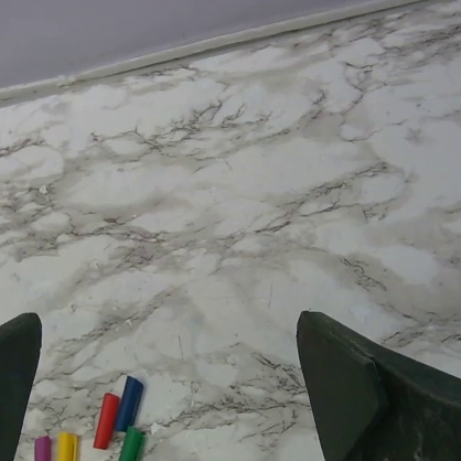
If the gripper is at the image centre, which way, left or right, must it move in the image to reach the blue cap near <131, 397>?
Left
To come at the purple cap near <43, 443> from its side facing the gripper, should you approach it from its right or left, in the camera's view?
Right
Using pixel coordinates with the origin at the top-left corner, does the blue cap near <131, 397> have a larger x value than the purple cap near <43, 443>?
Yes
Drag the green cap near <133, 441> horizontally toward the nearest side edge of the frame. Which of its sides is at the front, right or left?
Left
